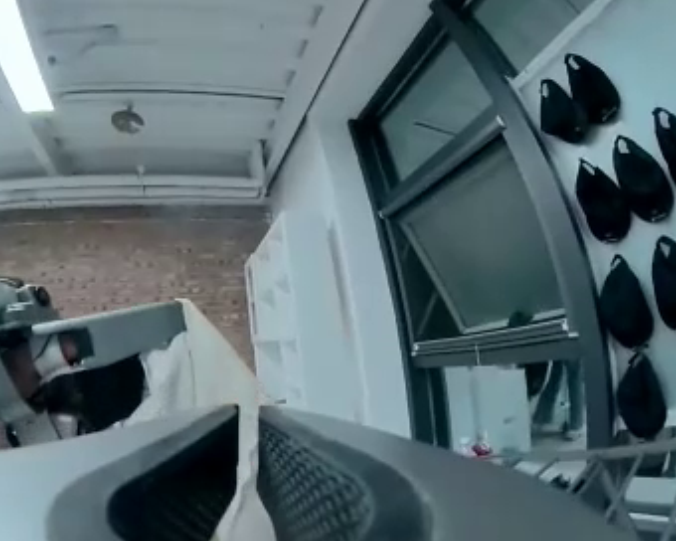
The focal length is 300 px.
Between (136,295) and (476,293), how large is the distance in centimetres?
238.6

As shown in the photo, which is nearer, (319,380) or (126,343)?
(126,343)

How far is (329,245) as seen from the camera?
167.1 centimetres

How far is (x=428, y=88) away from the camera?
1.624 m

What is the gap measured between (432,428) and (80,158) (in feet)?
10.781

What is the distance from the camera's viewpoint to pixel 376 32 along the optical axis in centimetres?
136.9

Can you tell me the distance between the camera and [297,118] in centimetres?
203.2

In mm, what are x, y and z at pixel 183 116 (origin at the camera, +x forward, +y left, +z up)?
(1889, 1098, 1181)

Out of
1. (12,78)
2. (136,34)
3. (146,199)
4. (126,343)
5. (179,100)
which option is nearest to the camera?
(126,343)

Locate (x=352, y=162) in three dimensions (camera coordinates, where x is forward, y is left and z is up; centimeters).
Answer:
(192.8, -11.6, 69.7)

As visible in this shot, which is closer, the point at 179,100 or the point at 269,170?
the point at 179,100

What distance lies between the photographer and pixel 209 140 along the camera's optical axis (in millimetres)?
2246

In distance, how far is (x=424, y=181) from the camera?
151.1cm

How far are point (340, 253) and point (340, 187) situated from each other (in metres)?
0.418

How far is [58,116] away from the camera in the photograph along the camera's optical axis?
4.538 feet

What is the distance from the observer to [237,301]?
2466mm

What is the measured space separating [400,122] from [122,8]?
176.8 centimetres

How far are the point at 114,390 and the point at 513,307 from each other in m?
1.620

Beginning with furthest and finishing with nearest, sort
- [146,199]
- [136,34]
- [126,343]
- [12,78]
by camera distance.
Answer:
[146,199] > [136,34] > [12,78] > [126,343]

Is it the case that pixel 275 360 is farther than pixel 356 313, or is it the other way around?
pixel 275 360

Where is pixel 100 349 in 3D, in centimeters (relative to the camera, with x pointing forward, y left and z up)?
(14.1, 14.0, -5.1)

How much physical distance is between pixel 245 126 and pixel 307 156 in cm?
64.6

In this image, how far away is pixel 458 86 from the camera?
1.452m
